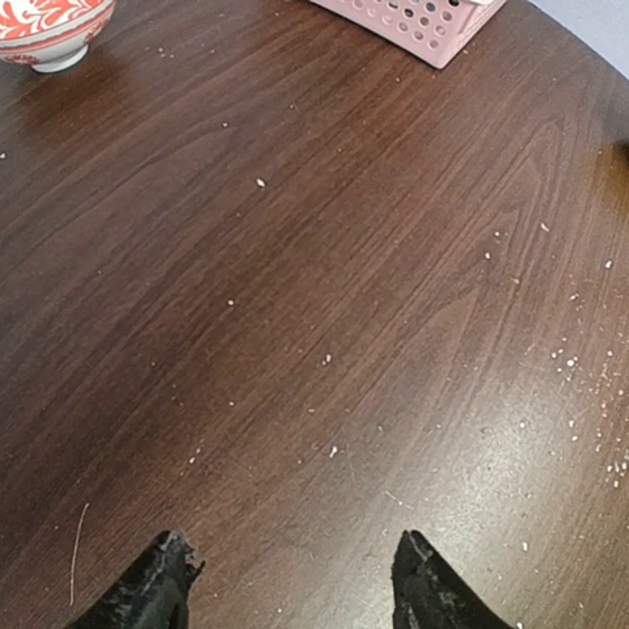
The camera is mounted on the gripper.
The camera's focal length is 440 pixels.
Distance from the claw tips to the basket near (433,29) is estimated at 365mm.
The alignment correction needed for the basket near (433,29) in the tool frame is 113mm to the right and 186mm up.
